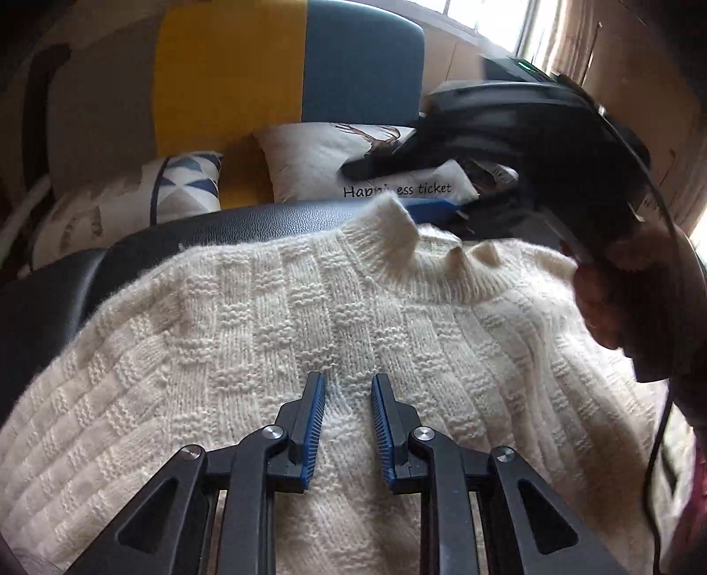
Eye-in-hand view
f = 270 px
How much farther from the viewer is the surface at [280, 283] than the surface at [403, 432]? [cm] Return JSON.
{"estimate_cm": 7}
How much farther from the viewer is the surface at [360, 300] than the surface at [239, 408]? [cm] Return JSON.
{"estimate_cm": 4}
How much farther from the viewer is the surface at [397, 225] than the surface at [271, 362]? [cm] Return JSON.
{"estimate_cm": 4}
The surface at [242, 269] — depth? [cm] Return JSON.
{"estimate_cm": 15}
